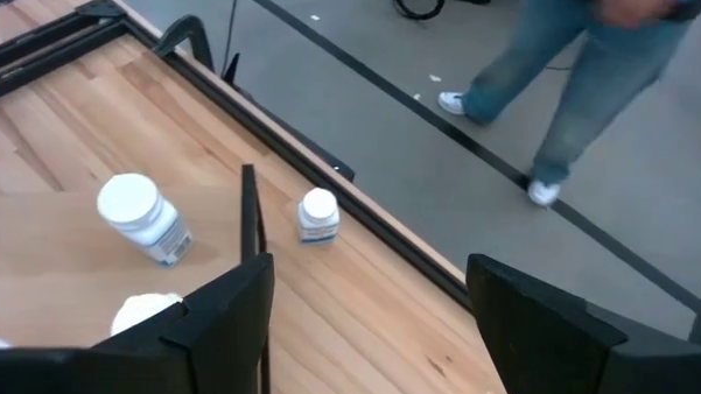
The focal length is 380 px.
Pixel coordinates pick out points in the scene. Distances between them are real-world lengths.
Distance between the point at x=588, y=128 and the point at x=537, y=83 please
0.84 m

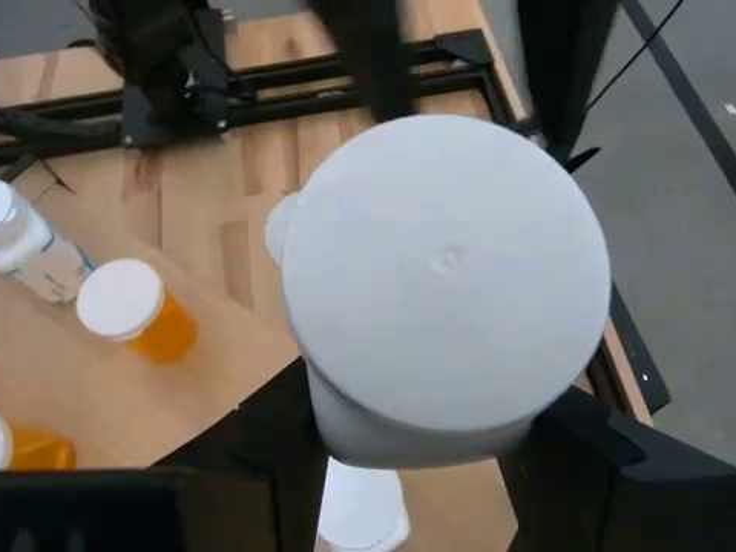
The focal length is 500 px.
Distance between the point at x=32, y=367 and the point at x=687, y=377 please
1.42 m

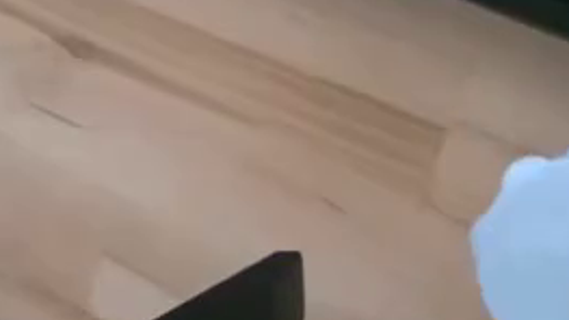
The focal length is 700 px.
Distance between the point at x=321, y=9 and the point at x=217, y=174 please
0.07 m

